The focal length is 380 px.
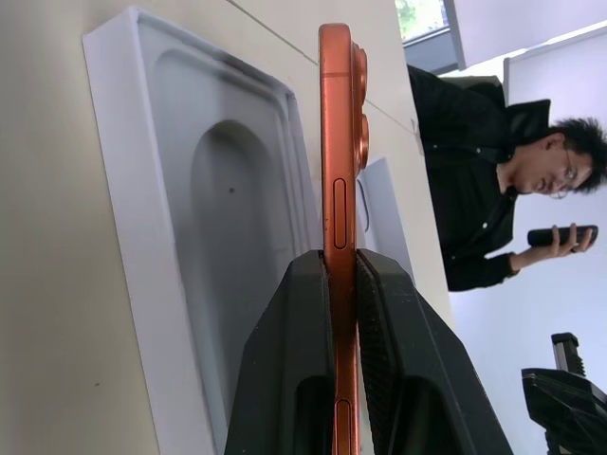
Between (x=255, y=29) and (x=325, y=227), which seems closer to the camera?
(x=325, y=227)

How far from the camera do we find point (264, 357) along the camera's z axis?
6.3 centimetres

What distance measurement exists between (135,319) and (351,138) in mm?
77

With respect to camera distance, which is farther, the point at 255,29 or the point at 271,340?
the point at 255,29

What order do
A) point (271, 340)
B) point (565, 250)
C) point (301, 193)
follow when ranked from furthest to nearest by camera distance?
point (565, 250), point (301, 193), point (271, 340)

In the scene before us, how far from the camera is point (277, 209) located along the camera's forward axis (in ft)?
0.561

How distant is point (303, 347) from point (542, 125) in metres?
1.172

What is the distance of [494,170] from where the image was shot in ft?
3.264

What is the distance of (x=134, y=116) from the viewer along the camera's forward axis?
101mm

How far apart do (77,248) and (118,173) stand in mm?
23

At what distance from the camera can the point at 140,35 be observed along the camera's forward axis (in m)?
0.109

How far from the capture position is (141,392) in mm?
102

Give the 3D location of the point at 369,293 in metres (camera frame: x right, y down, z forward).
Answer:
(0.014, 0.013, 0.077)

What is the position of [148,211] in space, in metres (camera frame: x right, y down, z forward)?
(-0.042, -0.005, 0.101)

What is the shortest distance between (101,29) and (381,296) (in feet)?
0.343

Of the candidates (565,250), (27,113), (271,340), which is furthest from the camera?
(565,250)

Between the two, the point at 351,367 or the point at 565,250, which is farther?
the point at 565,250

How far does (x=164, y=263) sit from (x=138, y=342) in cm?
2.5

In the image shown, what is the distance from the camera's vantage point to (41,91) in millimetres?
94

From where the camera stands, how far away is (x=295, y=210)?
0.177 m

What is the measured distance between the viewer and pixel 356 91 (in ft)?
0.320

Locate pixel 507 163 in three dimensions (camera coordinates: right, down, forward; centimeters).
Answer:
(55.2, -17.8, 100.2)
